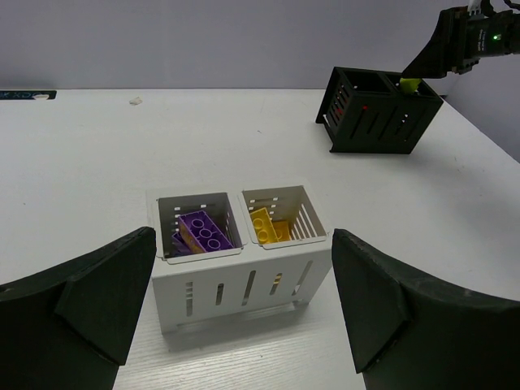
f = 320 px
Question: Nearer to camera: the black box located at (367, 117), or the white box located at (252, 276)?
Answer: The white box.

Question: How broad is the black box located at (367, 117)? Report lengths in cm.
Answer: 21.9 centimeters.

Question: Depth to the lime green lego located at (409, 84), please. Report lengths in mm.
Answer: 584 millimeters.

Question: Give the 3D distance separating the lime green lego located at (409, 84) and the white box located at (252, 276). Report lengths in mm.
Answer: 486 millimeters.

